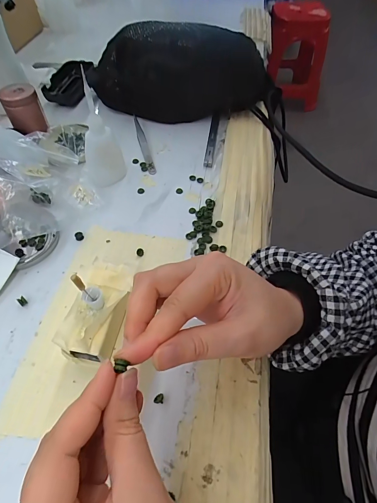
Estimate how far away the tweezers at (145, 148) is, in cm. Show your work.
Edge pixels: (134, 115), (153, 174)
True span across the line of sight ≈ 8.6 cm
Apparent span = sqrt((153 - 134)^2 + (174 - 115)^2) = 62 px
Focal length ≈ 300 px
Distance = focal length * true span / apparent span = 300 * 8.6 / 62 = 41.6 cm
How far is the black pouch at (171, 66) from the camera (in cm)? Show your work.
Edge pixels: (88, 83), (280, 90)
True span across the line of sight ≈ 27.4 cm
Apparent span = sqrt((280 - 88)^2 + (90 - 83)^2) = 192 px
Distance = focal length * true span / apparent span = 300 * 27.4 / 192 = 42.8 cm
